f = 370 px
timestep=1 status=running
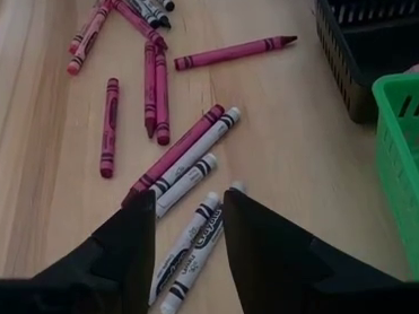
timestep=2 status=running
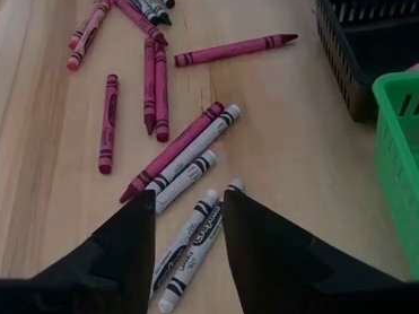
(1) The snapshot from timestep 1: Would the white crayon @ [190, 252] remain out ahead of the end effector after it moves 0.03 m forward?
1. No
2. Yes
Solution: 2
